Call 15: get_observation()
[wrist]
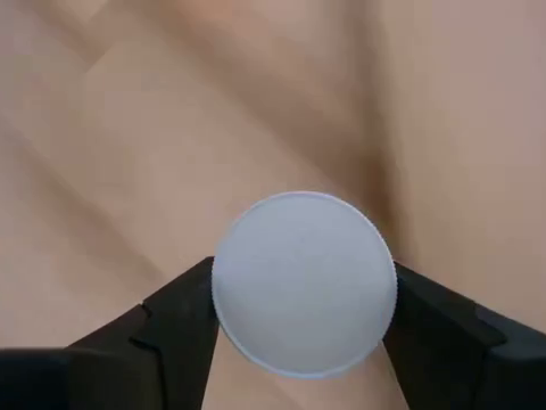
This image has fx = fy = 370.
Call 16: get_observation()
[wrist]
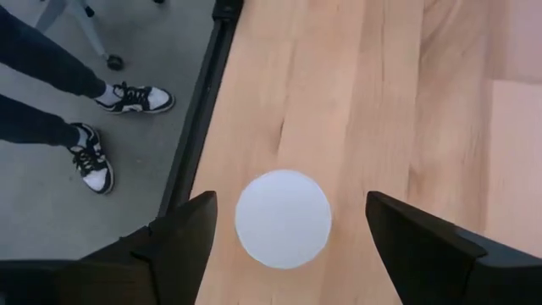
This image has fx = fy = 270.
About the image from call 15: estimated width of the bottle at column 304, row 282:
4.5 cm
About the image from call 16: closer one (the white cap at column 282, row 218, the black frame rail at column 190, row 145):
the white cap
